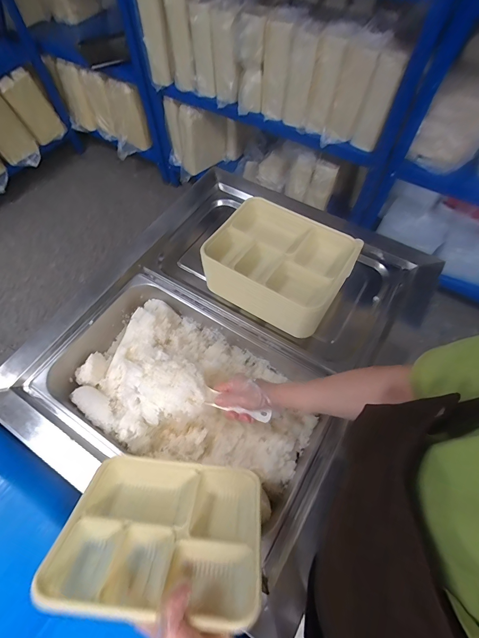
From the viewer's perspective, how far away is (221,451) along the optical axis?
602mm

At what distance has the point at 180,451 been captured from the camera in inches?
23.83

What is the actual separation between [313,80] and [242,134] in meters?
0.510

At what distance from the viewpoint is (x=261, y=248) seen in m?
0.592

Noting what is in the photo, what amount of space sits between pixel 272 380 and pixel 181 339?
0.221 metres

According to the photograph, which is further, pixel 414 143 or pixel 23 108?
pixel 23 108

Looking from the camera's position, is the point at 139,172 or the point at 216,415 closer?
the point at 216,415

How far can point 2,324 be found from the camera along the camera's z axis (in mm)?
1443

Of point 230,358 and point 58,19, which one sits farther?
point 58,19

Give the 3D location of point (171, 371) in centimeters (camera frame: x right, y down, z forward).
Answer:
(-11.8, 9.0, 54.3)

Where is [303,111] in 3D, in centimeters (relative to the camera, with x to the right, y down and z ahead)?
(23.4, -76.1, 115.4)

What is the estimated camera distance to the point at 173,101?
142.9 centimetres

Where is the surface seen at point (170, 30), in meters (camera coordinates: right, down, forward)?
(-0.260, -1.093, 1.192)

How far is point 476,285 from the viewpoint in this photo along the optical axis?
1336 mm

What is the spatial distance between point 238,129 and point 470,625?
5.605ft

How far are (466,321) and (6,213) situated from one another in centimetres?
249.5

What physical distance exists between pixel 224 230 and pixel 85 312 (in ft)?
1.142

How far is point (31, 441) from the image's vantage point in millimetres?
540

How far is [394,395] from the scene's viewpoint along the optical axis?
41.4cm

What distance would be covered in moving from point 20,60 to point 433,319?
2366mm

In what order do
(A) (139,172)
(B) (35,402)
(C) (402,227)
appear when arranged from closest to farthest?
1. (B) (35,402)
2. (C) (402,227)
3. (A) (139,172)

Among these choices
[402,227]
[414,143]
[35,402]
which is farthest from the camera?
[402,227]

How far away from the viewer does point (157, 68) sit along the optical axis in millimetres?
1300
